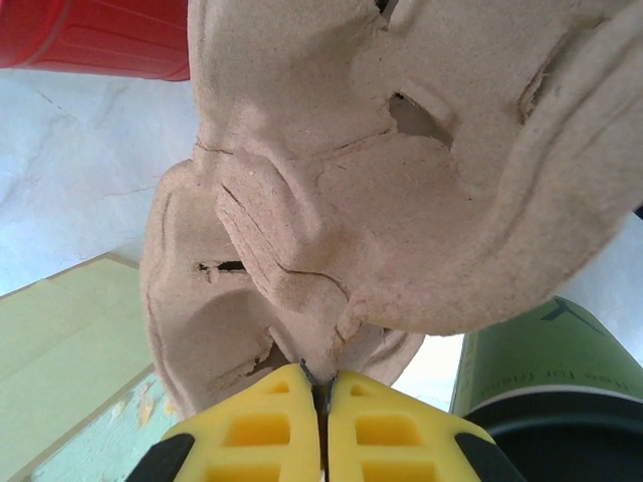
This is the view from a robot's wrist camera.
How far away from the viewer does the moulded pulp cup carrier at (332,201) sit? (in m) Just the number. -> 0.081
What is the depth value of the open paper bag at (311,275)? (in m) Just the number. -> not in view
